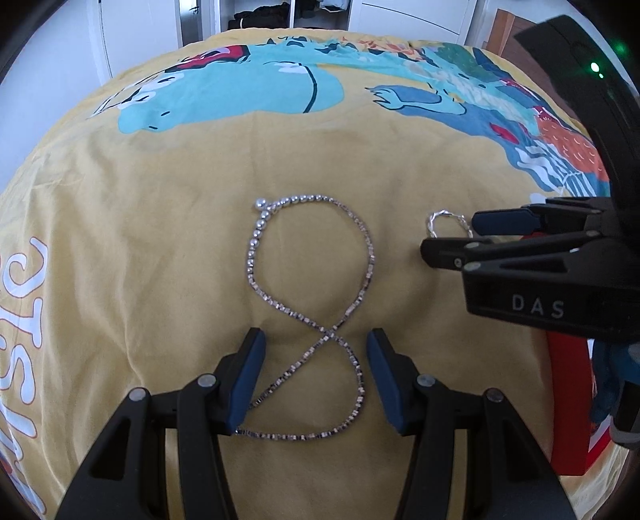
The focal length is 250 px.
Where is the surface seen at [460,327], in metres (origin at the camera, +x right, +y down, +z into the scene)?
(0.079, 0.032, 0.115)

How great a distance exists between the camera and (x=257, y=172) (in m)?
0.152

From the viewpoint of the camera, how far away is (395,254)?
0.133 meters

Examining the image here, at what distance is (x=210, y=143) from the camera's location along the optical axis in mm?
167

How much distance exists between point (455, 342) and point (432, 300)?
27 millimetres

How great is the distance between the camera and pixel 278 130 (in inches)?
7.04

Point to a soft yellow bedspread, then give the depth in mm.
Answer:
(160,240), 123 mm

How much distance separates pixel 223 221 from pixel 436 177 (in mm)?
161

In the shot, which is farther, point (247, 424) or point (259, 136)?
point (259, 136)

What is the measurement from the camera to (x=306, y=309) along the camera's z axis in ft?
0.374

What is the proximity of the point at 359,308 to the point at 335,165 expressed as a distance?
4.10 inches

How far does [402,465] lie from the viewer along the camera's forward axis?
8.0cm

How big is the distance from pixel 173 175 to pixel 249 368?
0.476 ft

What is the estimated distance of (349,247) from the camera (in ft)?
0.433

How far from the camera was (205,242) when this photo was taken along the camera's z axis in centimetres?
12.5

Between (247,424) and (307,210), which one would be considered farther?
(307,210)

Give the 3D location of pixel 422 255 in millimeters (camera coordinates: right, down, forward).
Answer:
(62, -9, 135)

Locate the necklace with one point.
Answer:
(312, 279)
